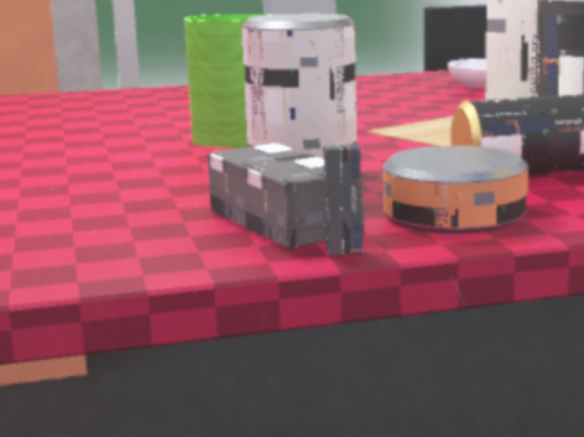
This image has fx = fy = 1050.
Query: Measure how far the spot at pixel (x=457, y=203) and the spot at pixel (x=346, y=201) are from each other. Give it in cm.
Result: 7
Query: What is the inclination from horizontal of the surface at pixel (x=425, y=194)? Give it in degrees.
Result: 90
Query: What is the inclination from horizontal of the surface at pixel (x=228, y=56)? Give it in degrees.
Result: 90
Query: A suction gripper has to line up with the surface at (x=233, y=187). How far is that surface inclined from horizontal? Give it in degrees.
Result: 90
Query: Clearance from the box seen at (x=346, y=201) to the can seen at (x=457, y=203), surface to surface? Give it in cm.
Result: 4
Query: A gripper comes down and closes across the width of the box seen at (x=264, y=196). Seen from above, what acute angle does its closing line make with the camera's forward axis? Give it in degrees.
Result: 62
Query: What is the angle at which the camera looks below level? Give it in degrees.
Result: 15
